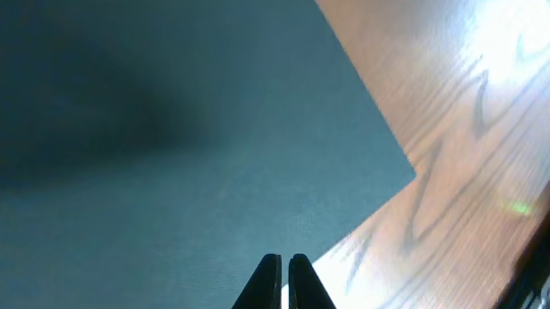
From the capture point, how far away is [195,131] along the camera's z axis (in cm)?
14.9

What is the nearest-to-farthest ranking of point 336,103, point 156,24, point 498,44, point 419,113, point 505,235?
point 156,24, point 336,103, point 419,113, point 498,44, point 505,235

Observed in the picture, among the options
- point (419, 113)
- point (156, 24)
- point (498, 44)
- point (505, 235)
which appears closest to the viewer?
point (156, 24)

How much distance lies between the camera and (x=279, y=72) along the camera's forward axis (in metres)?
0.159

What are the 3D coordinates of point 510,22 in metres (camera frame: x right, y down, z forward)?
(0.243, -0.136, 0.332)

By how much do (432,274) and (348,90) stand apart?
24.8 centimetres

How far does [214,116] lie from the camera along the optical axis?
0.496 ft

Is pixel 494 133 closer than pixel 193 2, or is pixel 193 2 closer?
pixel 193 2

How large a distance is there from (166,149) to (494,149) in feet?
1.111

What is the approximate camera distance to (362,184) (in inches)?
7.02

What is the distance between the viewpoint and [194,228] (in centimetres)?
15.3

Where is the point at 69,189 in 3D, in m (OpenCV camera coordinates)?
(-0.085, 0.014, 0.139)

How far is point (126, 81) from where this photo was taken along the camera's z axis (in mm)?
143

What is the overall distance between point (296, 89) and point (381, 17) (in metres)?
0.165

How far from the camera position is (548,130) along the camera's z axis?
36.8 centimetres

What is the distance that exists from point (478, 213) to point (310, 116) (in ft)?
0.896

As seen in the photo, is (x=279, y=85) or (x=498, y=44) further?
(x=498, y=44)

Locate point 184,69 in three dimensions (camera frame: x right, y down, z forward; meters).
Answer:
(-0.040, -0.037, 0.145)

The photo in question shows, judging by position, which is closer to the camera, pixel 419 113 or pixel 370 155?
pixel 370 155

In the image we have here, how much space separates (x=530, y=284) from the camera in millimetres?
369

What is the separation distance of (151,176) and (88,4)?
0.076 m

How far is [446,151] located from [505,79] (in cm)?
10.8

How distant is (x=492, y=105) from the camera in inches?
13.14
